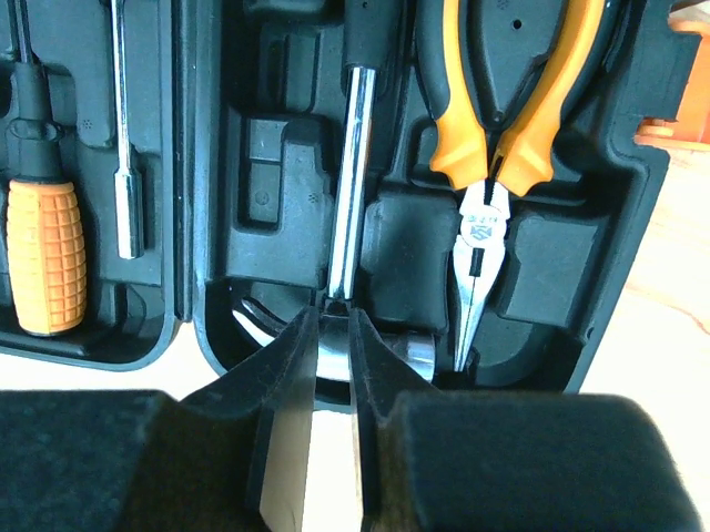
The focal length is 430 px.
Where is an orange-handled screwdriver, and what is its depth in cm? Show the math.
Position in the image: (46, 237)
Edge pixels: (33, 52), (51, 334)
Size in pixels = √((51 − 33)² + (334 − 52)²) = 283 px
True size ≈ 10.8 cm
Depth = focal length × true size ÷ size in pixels = 430 × 10.8 ÷ 283 = 16.4 cm
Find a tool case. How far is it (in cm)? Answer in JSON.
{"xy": [235, 82], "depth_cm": 14.6}
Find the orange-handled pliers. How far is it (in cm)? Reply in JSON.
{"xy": [521, 165], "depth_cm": 13.9}
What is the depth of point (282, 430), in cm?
7.1
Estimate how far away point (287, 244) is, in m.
0.156
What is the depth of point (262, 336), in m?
0.154
